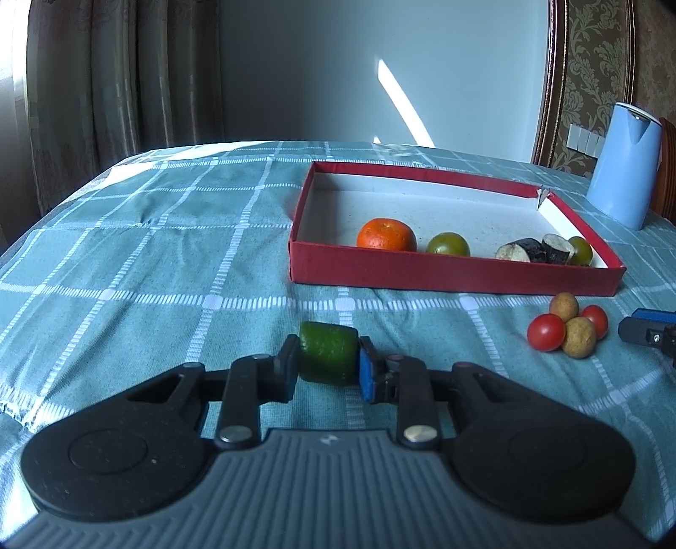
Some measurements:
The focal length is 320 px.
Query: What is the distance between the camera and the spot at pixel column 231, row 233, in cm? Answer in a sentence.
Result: From the viewpoint of this photo, the spot at pixel column 231, row 233 is 27.5 cm away.
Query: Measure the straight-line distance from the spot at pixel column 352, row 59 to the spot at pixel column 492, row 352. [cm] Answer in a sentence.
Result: The distance from the spot at pixel column 352, row 59 to the spot at pixel column 492, row 352 is 111.5 cm.
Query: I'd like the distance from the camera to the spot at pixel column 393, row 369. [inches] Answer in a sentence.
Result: The spot at pixel column 393, row 369 is at a depth of 4.0 in.
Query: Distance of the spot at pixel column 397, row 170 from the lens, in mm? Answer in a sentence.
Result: From the lens, the spot at pixel column 397, row 170 is about 354 mm away.
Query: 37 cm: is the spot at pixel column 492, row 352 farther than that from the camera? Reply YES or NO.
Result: NO.
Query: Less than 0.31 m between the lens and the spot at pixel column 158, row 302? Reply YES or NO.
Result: YES.
